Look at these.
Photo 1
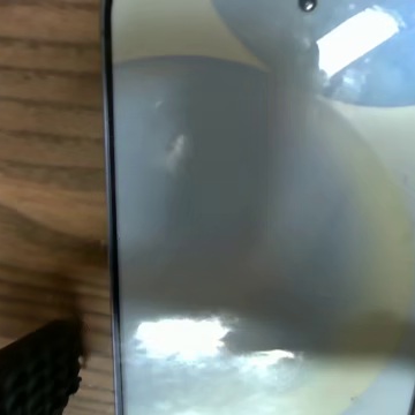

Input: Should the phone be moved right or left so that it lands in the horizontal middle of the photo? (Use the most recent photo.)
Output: Left
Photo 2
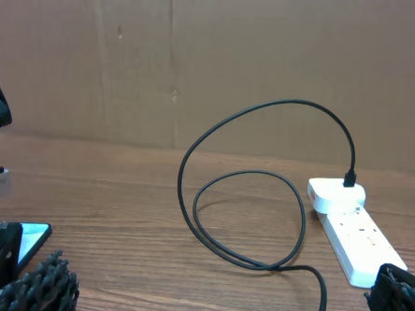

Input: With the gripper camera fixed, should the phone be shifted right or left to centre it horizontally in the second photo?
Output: Right
